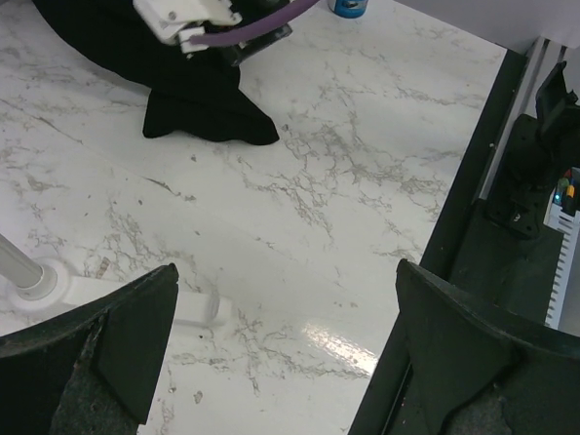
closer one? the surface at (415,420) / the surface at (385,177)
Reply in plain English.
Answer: The surface at (415,420) is closer.
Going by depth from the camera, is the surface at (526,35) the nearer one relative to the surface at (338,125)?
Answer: No
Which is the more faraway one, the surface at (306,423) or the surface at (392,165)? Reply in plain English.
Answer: The surface at (392,165) lies farther out.
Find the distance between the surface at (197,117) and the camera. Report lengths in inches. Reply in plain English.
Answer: Looks like 19.1 inches.
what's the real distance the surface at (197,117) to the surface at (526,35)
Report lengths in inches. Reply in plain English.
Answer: They're about 23.4 inches apart.
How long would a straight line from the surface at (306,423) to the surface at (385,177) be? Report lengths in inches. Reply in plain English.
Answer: approx 11.9 inches
